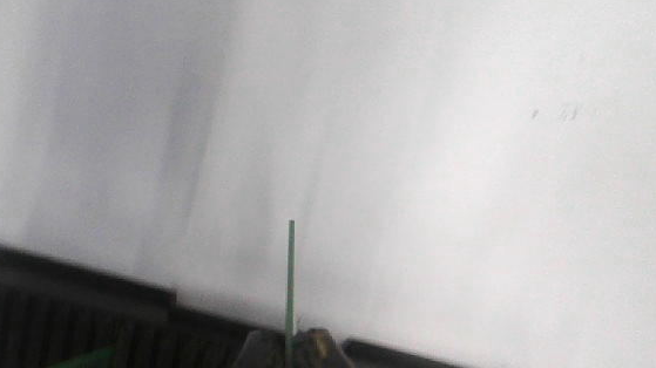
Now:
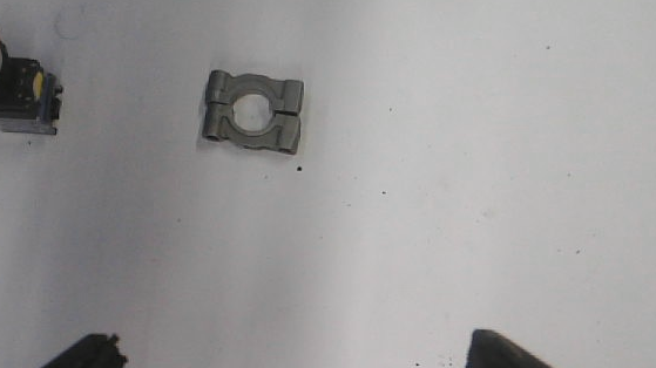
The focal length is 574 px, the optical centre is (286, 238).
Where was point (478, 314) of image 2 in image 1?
[620, 65]
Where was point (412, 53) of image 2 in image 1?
out of view
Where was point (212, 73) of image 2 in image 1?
out of view
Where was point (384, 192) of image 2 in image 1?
out of view
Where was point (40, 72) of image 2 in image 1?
out of view
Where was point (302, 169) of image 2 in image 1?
out of view
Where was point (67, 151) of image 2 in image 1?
out of view
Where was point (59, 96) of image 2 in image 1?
out of view
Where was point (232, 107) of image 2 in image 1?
out of view
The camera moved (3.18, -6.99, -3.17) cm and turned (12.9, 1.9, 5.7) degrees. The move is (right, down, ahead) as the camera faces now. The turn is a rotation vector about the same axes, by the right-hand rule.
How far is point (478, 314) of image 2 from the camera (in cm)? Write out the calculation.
In image 1: (620, 65)
Lens distortion: small
With the camera's turn undone = (620, 65) rotated by (-12.9, -1.9, -5.7) degrees = (569, 172)
Disparity in y = 172 - 314 = -142 px
Pixels from centre = 172 - 238 = -66 px
Depth = (focal length * move down - pixels from centre * move ahead) / disparity = (574 * (-6.99) - (-66) * (-3.17)) / (-142) = (-4012.26 - 209.22) / (-142) = -4221.48 / (-142) = 29.7 cm
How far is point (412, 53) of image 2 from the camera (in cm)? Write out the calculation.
In image 1: out of view, so can't triangulate
Depth by eye ~ 32.6 cm
